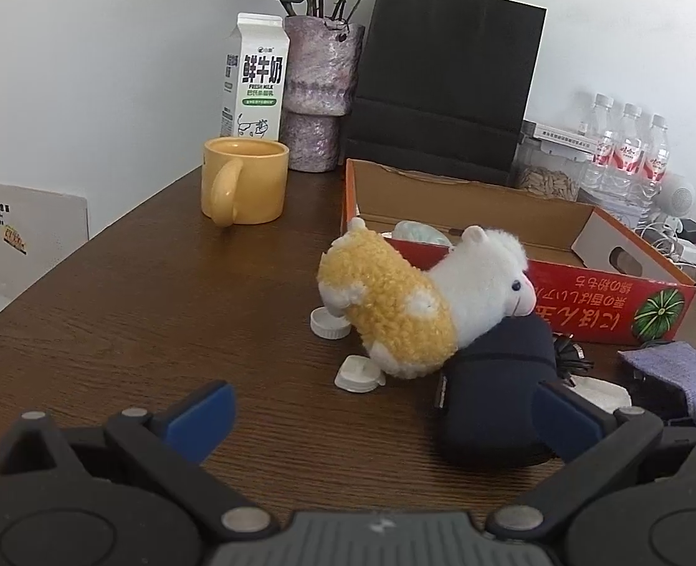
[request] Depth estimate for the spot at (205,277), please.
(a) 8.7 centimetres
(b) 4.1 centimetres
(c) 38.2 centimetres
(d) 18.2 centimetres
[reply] (c) 38.2 centimetres
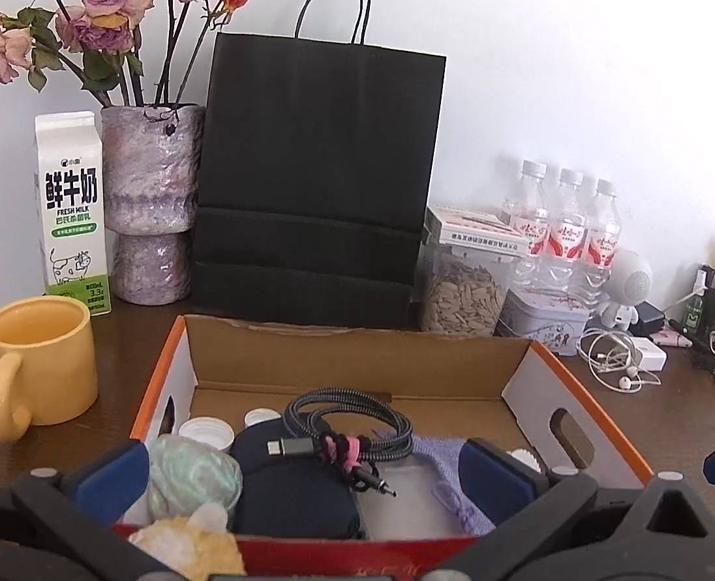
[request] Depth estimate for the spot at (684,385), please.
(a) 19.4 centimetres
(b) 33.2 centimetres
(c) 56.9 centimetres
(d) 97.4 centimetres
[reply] (c) 56.9 centimetres
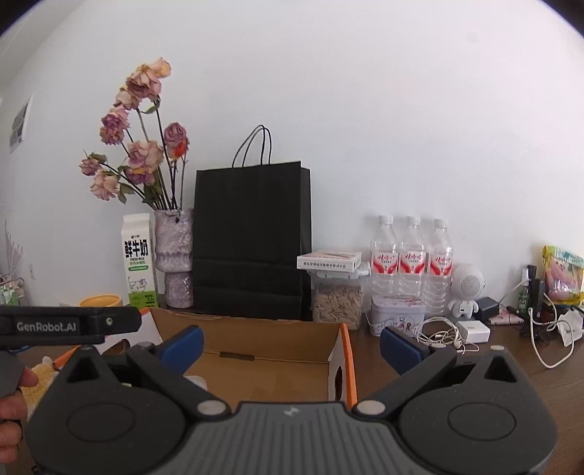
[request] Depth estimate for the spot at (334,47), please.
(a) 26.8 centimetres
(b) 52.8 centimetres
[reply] (b) 52.8 centimetres
